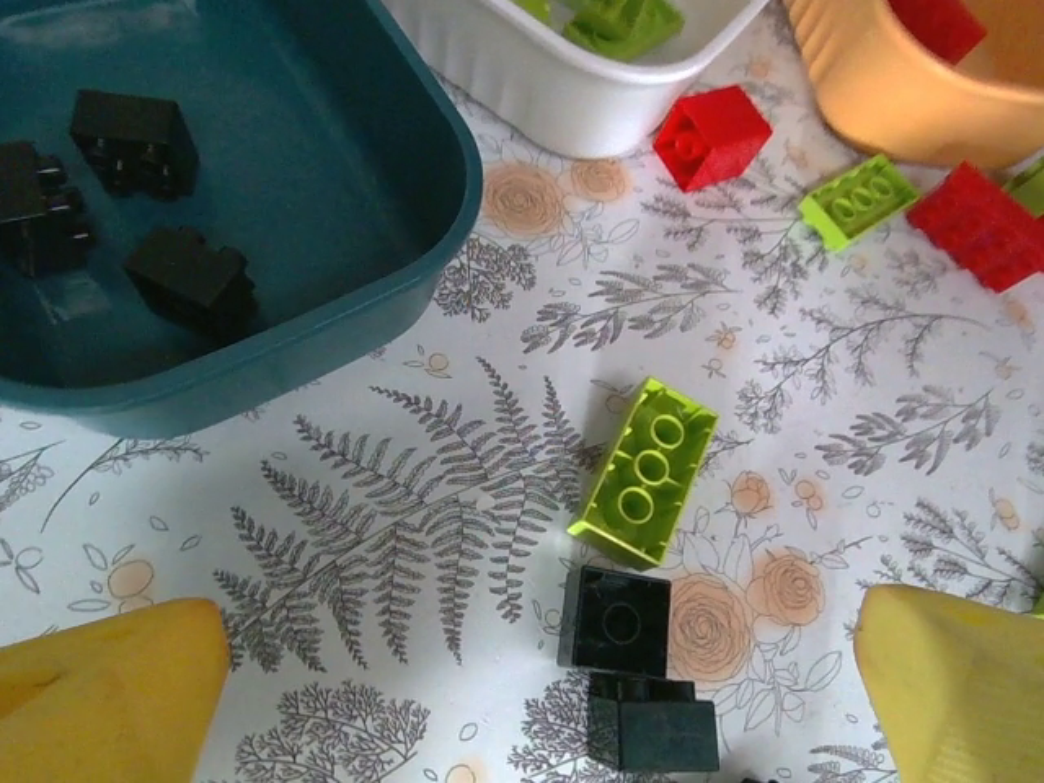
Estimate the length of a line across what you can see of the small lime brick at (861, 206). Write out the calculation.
Actual size ≈ 3.1 cm
Endpoints: (840, 175), (874, 225)
Size in pixels = sqrt((874 - 840)^2 + (225 - 175)^2) = 60 px
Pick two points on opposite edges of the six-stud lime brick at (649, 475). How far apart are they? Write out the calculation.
Actual size ≈ 6.7 cm
Endpoints: (611, 553), (689, 397)
Size in pixels = sqrt((689 - 611)^2 + (553 - 397)^2) = 174 px
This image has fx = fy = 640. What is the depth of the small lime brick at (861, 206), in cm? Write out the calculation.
Depth = focal length * actual size / size in pixels = 640 * 3.1 / 60 = 33.1 cm
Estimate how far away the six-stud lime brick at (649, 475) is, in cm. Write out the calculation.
Depth = focal length * actual size / size in pixels = 640 * 6.7 / 174 = 24.6 cm
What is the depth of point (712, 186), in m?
0.318
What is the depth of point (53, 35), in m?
0.262
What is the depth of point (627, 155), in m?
0.312
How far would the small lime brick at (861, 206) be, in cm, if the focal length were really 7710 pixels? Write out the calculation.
Depth = focal length * actual size / size in pixels = 7710 * 3.1 / 60 = 398.4 cm
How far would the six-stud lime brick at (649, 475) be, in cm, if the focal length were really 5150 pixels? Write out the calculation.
Depth = focal length * actual size / size in pixels = 5150 * 6.7 / 174 = 198.3 cm
